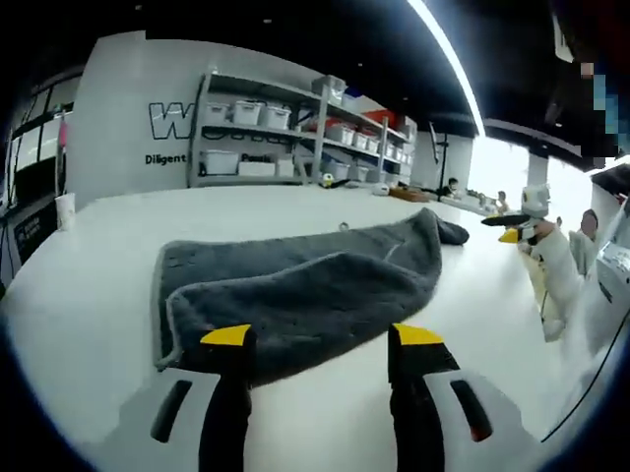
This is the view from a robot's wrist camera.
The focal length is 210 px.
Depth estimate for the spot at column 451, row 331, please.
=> About 6.6 inches
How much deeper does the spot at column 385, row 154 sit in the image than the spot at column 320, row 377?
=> About 139.1 inches
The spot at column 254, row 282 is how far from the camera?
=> About 7.2 inches
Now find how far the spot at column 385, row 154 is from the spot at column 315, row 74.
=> About 78.4 inches
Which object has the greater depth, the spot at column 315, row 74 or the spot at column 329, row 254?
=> The spot at column 315, row 74
